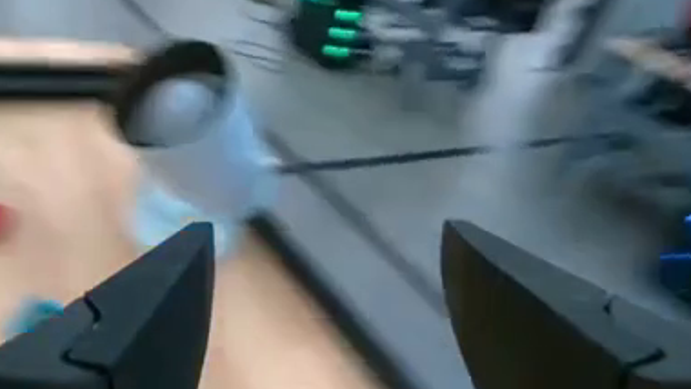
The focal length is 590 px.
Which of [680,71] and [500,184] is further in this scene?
[500,184]

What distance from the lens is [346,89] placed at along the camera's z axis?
11.527 feet

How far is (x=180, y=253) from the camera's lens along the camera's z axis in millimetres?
88

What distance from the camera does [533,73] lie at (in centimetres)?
469.2

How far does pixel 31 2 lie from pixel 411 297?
2.408 meters

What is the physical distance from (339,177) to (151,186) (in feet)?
6.544

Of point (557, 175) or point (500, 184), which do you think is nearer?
point (500, 184)

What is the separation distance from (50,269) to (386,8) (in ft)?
10.833

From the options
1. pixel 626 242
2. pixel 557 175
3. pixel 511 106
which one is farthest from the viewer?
pixel 511 106

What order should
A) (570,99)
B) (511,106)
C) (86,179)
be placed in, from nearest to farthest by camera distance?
(86,179)
(511,106)
(570,99)

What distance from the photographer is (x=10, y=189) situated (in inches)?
20.97

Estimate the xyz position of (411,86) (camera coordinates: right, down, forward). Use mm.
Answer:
(404, -678, 3696)

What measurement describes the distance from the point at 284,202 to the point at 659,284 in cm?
162.6

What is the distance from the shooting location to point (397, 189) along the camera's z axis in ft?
8.658

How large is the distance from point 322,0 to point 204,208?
3.221 meters

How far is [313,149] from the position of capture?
2.694 metres

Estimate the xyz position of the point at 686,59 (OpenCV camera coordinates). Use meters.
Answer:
(1.472, -0.595, 2.686)

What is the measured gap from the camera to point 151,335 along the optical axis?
0.069 metres

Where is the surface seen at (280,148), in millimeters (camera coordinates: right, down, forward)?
(-291, -208, 2598)

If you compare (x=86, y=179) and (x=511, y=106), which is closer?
(x=86, y=179)

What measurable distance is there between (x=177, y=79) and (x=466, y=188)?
2518mm

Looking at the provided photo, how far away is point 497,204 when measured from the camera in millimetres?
2857

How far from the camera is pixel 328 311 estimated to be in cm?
54.4
